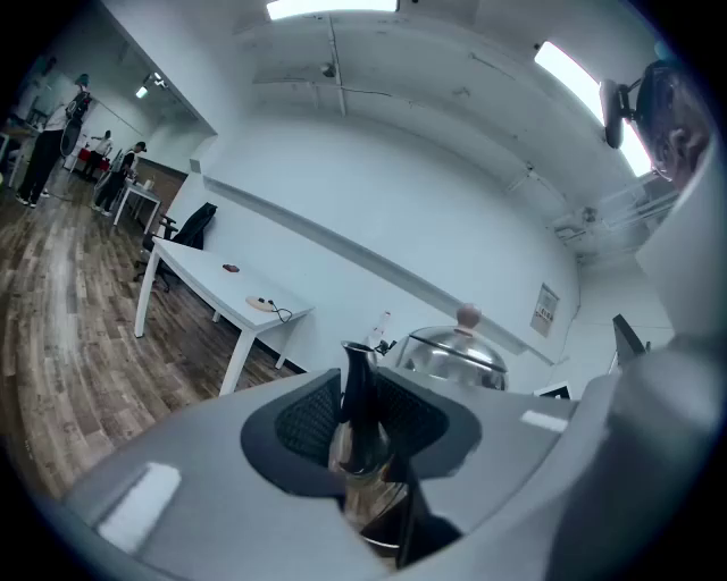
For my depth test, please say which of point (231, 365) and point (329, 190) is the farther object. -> Point (329, 190).
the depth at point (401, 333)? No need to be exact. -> Around 1.7 meters.
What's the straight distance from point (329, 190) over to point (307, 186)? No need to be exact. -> Around 0.3 meters.
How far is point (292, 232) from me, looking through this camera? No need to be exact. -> Around 1.8 meters.
